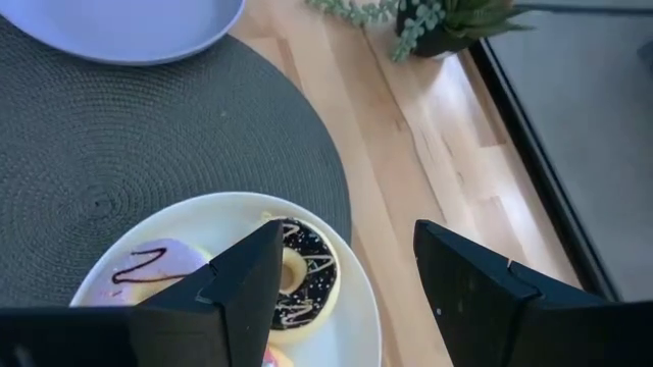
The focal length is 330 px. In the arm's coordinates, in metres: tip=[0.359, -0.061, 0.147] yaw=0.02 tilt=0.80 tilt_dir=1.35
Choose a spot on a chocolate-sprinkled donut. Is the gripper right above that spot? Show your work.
Chocolate-sprinkled donut: pixel (300, 274)
Going straight down, the gripper lands at: (298, 282)
Gap right in the image ~ 0.001 m
Gap up in the image ~ 0.005 m
Image right, in the arm's axes = (cos(yaw), sin(yaw)) = (cos(0.02), sin(0.02)) = (1.000, 0.020)
Image up, in the arm's axes = (-sin(yaw), cos(yaw)) = (-0.020, 1.000)
Move = gap right * image right + gap up * image up = 0.001 * (1.000, 0.020) + 0.005 * (-0.020, 1.000) = (0.001, 0.005) m
New position = tip + move = (0.359, -0.061) + (0.001, 0.005) = (0.360, -0.056) m
Distance to move = sqrt(0.001**2 + 0.005**2) = 0.005 m
Lined up (within 0.02 m)? 0.005 < 0.02, so yes
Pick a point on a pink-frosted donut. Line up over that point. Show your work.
Pink-frosted donut: pixel (153, 267)
Going straight down, the gripper lands at: (298, 282)
Gap right in the image ~ -0.088 m
Gap up in the image ~ 0.005 m
Image right, in the arm's axes = (cos(yaw), sin(yaw)) = (cos(0.02), sin(0.02)) = (1.000, 0.020)
Image up, in the arm's axes = (-sin(yaw), cos(yaw)) = (-0.020, 1.000)
Move = gap right * image right + gap up * image up = -0.088 * (1.000, 0.020) + 0.005 * (-0.020, 1.000) = (-0.088, 0.003) m
New position = tip + move = (0.359, -0.061) + (-0.088, 0.003) = (0.271, -0.058) m
Distance to move = sqrt((-0.088)**2 + 0.003**2) = 0.088 m
Lined up to begin with (within 0.02 m)? 0.088 >= 0.02, so no
